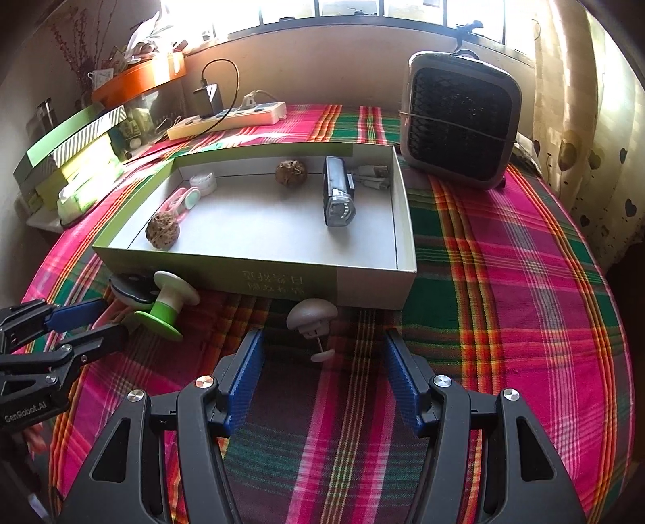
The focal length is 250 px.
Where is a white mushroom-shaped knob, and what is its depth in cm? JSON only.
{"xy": [310, 315], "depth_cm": 11.4}
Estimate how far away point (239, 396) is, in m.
0.08
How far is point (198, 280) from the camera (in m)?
0.14
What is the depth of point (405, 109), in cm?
19.3
